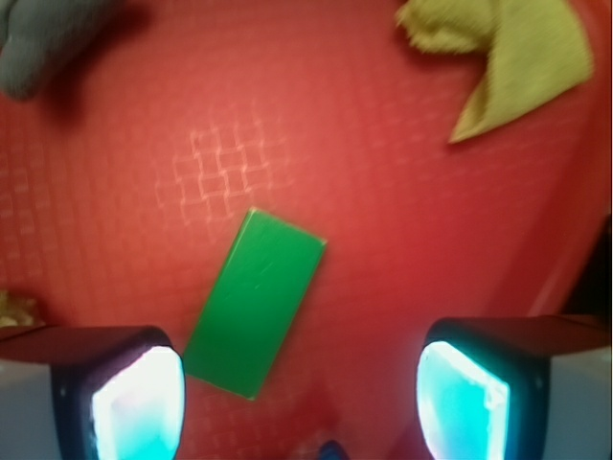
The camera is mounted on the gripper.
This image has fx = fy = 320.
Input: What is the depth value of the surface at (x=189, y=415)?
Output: 0.120 metres
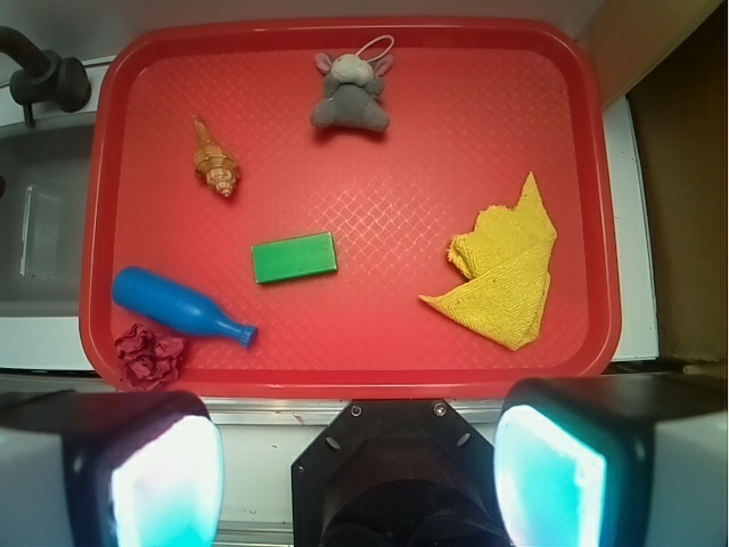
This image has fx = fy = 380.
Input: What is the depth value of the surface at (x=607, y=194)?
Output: 0.281 metres
